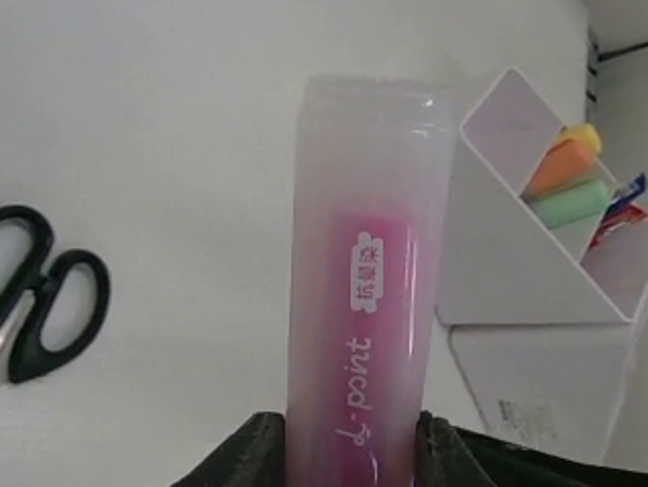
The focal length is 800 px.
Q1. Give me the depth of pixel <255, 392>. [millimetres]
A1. 409 mm.

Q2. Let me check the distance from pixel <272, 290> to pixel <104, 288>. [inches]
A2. 4.3 in.

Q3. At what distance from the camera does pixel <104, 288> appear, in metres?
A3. 0.340 m.

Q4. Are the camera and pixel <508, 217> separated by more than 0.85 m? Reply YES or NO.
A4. NO.

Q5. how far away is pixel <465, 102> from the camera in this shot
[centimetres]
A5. 49.1 cm.

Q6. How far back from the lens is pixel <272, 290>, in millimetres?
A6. 427 mm.

